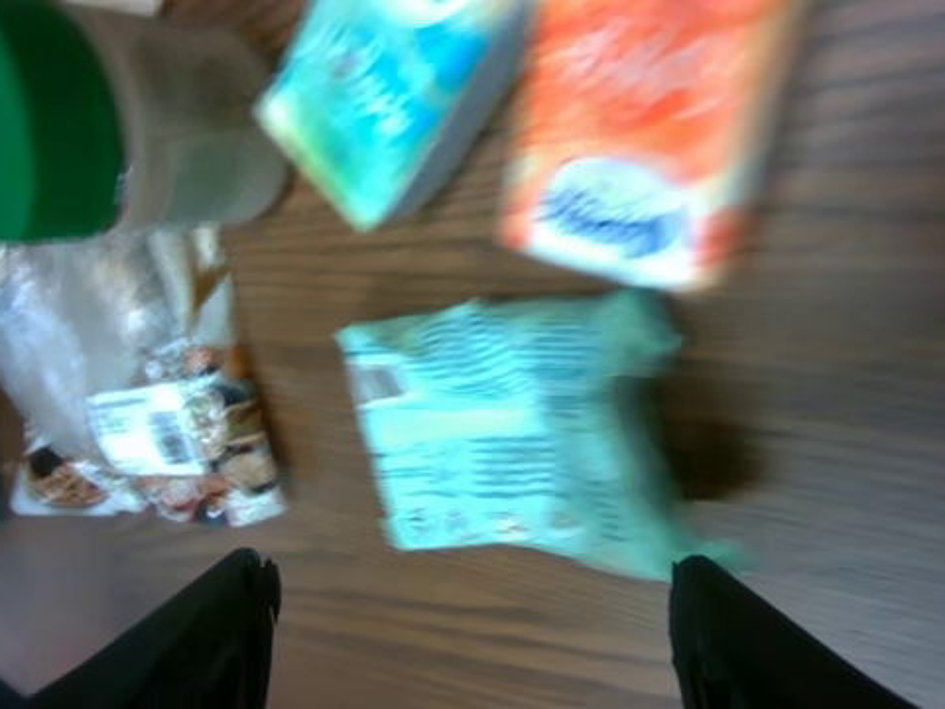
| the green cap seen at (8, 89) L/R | Left. |
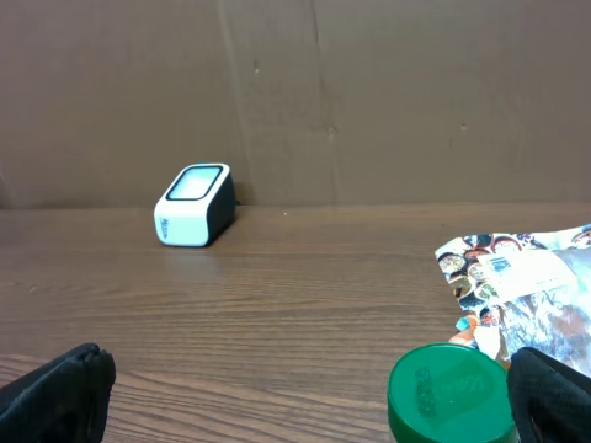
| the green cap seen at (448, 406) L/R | Right. |
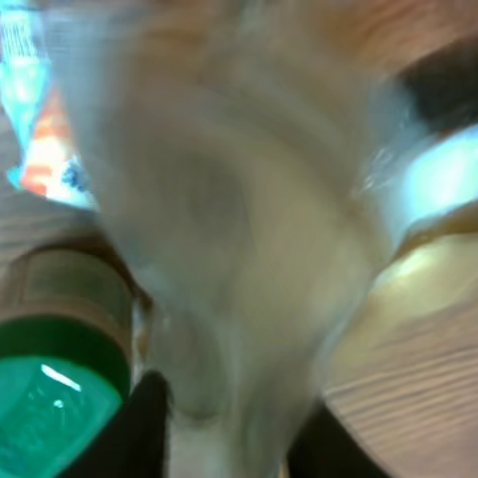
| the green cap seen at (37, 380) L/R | Left. |
